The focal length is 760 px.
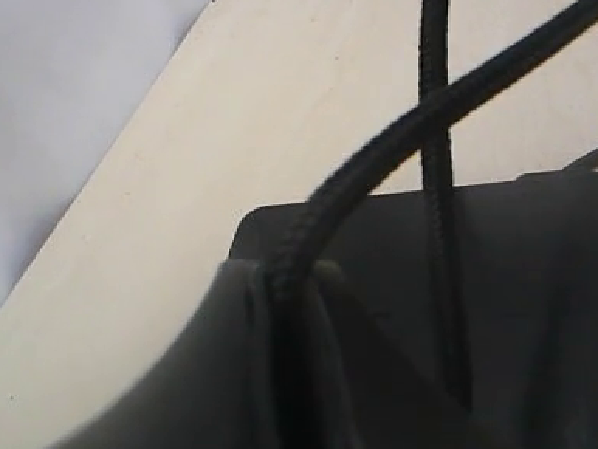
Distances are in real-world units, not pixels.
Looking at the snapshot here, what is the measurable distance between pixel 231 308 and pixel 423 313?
0.18 m

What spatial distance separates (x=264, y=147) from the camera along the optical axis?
0.49 m

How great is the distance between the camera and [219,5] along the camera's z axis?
663 millimetres

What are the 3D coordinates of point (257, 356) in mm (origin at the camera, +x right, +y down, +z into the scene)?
(-5, 15, 87)

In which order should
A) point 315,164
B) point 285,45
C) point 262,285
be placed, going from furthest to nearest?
1. point 285,45
2. point 315,164
3. point 262,285

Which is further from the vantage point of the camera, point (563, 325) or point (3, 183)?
point (3, 183)

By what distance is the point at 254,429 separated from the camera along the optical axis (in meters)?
0.07

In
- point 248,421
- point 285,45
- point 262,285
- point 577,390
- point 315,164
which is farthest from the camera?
point 285,45

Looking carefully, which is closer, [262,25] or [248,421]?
[248,421]

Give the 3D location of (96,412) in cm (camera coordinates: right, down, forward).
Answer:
(-10.4, 9.6, 40.4)

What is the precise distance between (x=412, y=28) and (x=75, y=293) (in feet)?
0.92

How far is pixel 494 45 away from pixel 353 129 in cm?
10.0

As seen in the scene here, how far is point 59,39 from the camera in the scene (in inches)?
21.22

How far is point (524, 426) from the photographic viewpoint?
0.770ft

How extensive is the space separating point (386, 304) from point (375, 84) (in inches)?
9.21

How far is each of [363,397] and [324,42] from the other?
19.29 inches

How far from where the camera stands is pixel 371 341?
0.302 ft

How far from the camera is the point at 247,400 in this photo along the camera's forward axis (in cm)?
7.7

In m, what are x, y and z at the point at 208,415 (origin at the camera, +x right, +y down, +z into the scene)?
(-0.009, 0.018, 0.074)

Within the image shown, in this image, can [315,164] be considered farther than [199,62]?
No

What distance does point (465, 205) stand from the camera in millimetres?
298

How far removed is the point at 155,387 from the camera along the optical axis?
0.264ft

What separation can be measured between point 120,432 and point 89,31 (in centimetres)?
53.7
